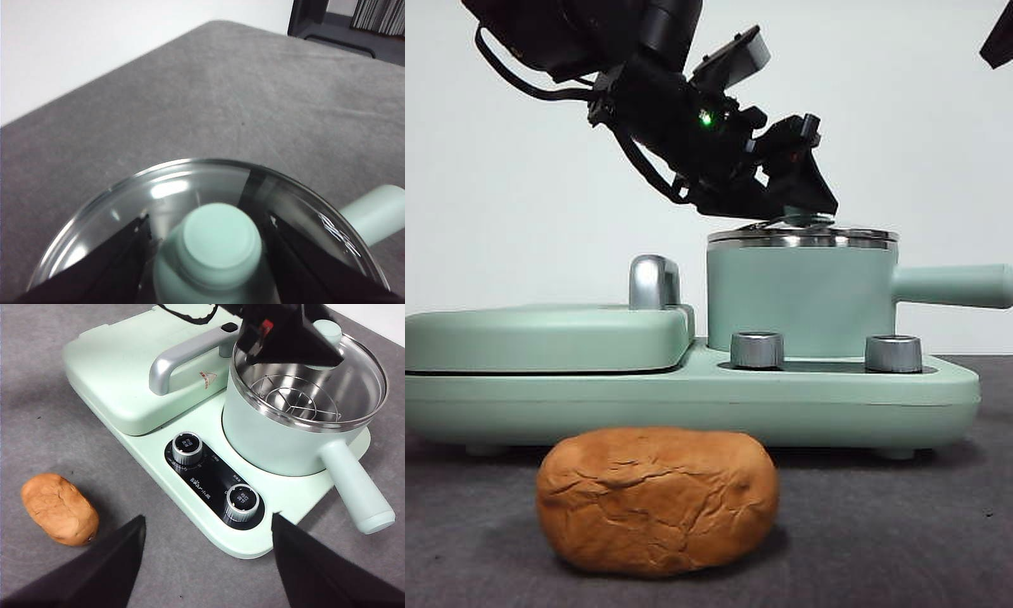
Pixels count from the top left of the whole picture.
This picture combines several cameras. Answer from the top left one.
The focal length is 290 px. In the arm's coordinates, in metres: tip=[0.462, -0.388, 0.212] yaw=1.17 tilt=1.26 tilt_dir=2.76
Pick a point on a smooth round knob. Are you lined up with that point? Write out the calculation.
Smooth round knob: pixel (220, 244)
Where the gripper would land if it went straight down: (209, 221)
Error right in the image ≈ 0.005 m
Error up in the image ≈ -0.021 m
Image right, in the arm's axes = (cos(yaw), sin(yaw)) = (cos(1.17), sin(1.17)) = (0.390, 0.921)
Image up, in the arm's axes = (-sin(yaw), cos(yaw)) = (-0.921, 0.390)
Move = error right × image right + error up × image up = 0.005 × (0.390, 0.921) + (-0.021) × (-0.921, 0.390) = (0.021, -0.004) m
New position = tip + move = (0.462, -0.388) + (0.021, -0.004) = (0.483, -0.392) m
Distance to move = √(0.021² + (-0.004)²) = 0.021 m
Lined up (within 0.02 m)? 0.021 ≥ 0.02, so no
